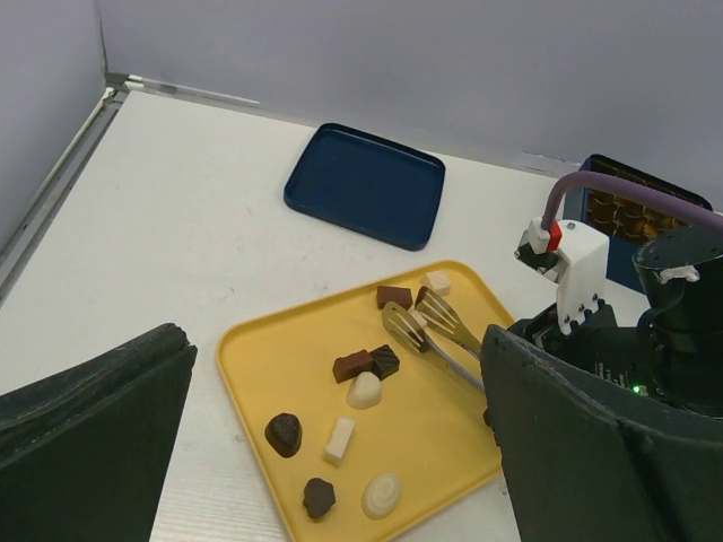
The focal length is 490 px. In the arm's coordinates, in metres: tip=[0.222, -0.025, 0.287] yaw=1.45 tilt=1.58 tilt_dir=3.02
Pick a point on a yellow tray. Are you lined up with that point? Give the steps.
Yellow tray: pixel (421, 439)
Where the gripper would land if lowered vertically: (258, 537)
Error right in the picture ≈ 0.134 m
Error up in the picture ≈ 0.087 m
Picture right, in the arm's axes = (cos(yaw), sin(yaw)) = (cos(1.45), sin(1.45)) = (0.121, 0.993)
Picture up, in the arm's axes = (-sin(yaw), cos(yaw)) = (-0.993, 0.121)
Move = error right × picture right + error up × picture up = 0.134 × (0.121, 0.993) + 0.087 × (-0.993, 0.121) = (-0.070, 0.144) m
Target = tip + move = (0.222, -0.025) + (-0.070, 0.144) = (0.152, 0.119) m
Length of the move = √((-0.070)² + 0.144²) = 0.160 m
Lined up (within 0.02 m)? 0.160 ≥ 0.02, so no
